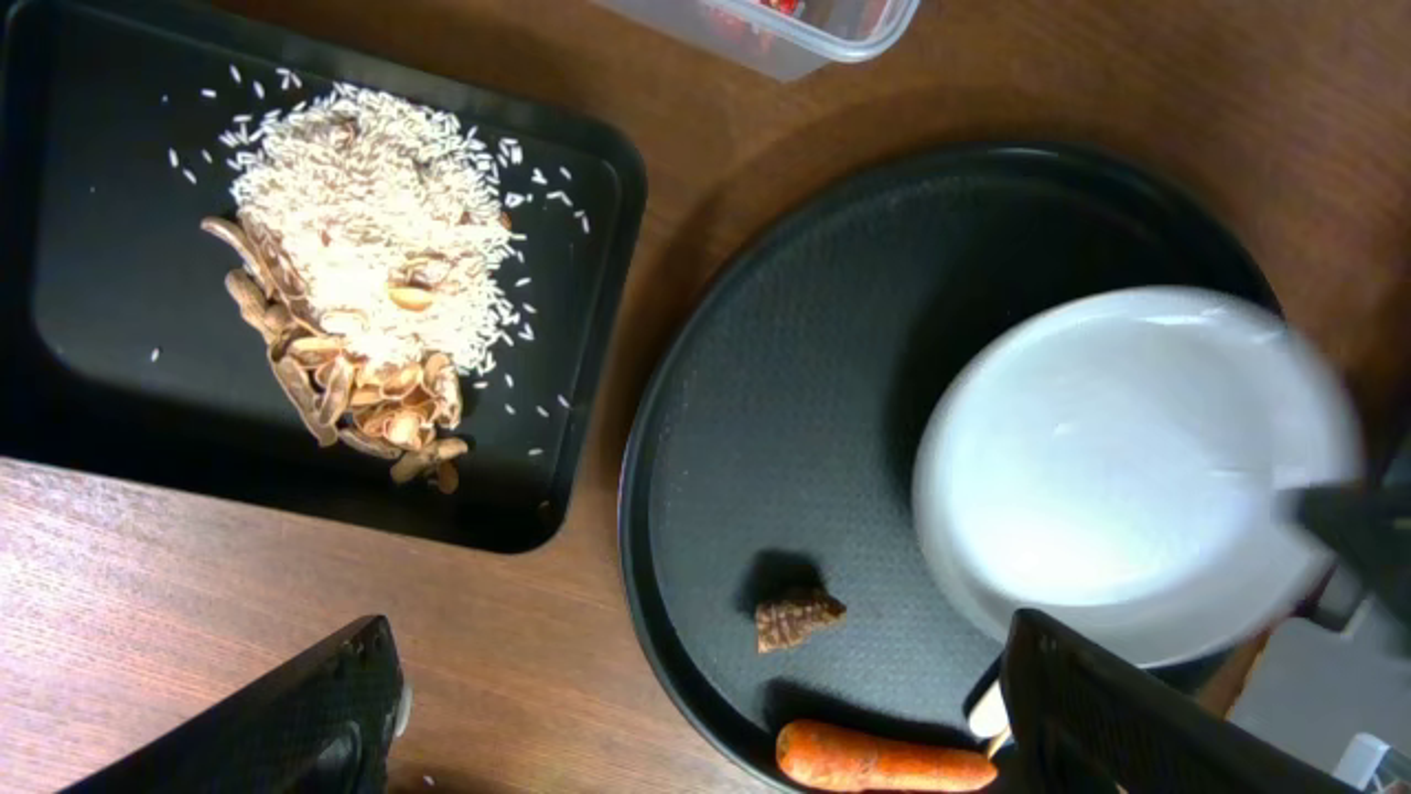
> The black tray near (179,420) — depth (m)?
About 0.320 meters
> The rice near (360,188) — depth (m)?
About 0.299 meters
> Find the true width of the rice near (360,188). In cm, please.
About 8.7 centimeters
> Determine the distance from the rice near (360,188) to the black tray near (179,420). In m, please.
About 0.136 meters
